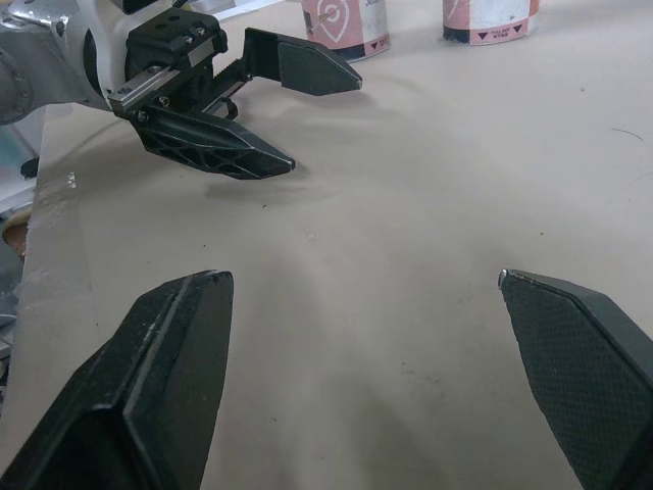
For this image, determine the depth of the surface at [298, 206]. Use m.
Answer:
0.176m.
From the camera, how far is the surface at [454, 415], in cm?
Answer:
9.7cm.
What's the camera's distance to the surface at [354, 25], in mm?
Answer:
287mm.
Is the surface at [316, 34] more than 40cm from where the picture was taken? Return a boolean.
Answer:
False
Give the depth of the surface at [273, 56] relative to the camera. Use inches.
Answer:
9.2in.
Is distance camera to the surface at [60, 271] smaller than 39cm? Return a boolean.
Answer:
True
